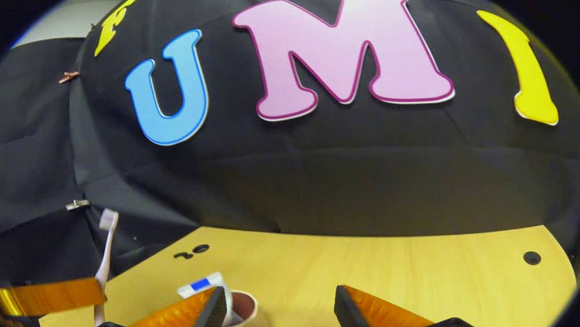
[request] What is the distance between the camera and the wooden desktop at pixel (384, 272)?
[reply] ~317 millimeters
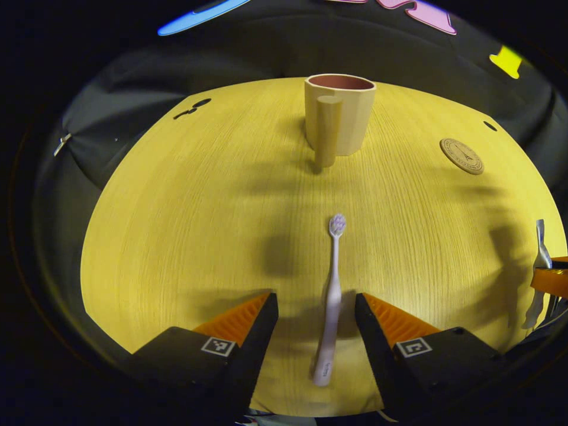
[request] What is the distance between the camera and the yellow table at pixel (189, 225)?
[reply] ~185 millimeters
